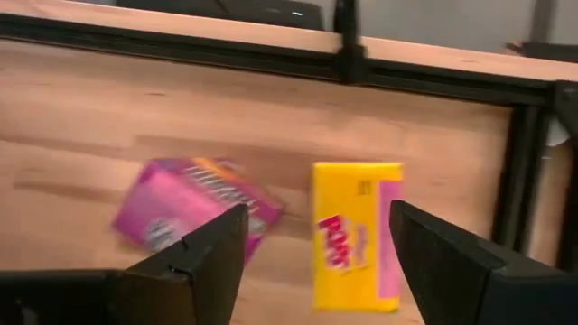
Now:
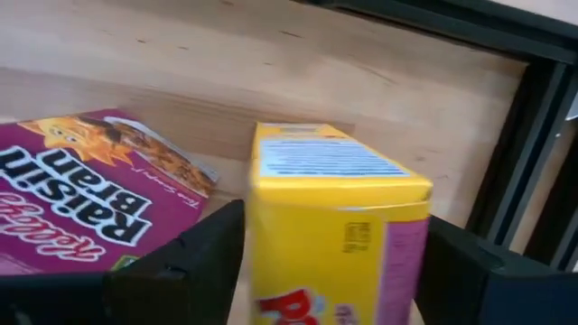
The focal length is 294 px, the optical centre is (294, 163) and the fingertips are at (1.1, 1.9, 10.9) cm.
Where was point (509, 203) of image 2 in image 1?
[520, 215]
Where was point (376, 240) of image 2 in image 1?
[374, 189]
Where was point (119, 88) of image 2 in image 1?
[225, 144]
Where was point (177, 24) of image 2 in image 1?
[260, 105]
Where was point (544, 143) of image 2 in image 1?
[535, 164]
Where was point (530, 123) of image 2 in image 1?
[520, 150]
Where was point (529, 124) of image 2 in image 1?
[519, 151]
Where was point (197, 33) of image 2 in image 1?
[272, 109]
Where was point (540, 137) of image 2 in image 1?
[530, 160]
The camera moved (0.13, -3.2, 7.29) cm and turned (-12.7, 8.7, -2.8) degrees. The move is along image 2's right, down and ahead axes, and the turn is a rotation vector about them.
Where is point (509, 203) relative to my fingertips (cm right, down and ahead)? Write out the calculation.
In image 1: (520, 215)
Lens distortion: small
Corrected for the turn = (520, 215) rotated by (12.7, -8.7, 2.8) degrees = (452, 156)
Disparity in x = 452 − 509 = -57 px
Pixels from centre = 452 − 294 = 158 px
Depth = (focal length × move right − pixels from centre × move ahead) / disparity = (294 × 0.13 − 158 × 7.29) / (-57) = (38.22 − 1151.82) / (-57) = -1113.6 / (-57) = 19.5 cm
Right of the camera = (x − centre x) × depth / focal length = (509 − 294) × 19.5 / 294 = 14.3 cm
Down from the camera = (y − centre y) × depth / focal length = (203 − 163) × 19.5 / 294 = 2.7 cm
From the fingertips = (right, down, depth) − fingertips = (14.3, 2.7, 19.5) − (1.1, 1.9, 10.9) = (13.2, 0.8, 8.6) cm
Between the fingers? no
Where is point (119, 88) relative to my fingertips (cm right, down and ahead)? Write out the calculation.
In image 1: (225, 144)
Lens distortion: small
Corrected for the turn = (225, 144) rotated by (12.7, -8.7, 2.8) degrees = (174, 69)
Disparity in x = 174 − 119 = 55 px
Pixels from centre = 174 − 294 = -120 px
Depth = (focal length × move right − pixels from centre × move ahead) / disparity = (294 × 0.13 − (-120) × 7.29) / 55 = (38.22 − (-874.8)) / 55 = 913.02 / 55 = 16.6 cm
Right of the camera = (x − centre x) × depth / focal length = (119 − 294) × 16.6 / 294 = -9.9 cm
Down from the camera = (y − centre y) × depth / focal length = (88 − 163) × 16.6 / 294 = -4.2 cm
From the fingertips = (right, down, depth) − fingertips = (-9.9, -4.2, 16.6) − (1.1, 1.9, 10.9) = (-11.0, -6.1, 5.7) cm
Between the fingers? no
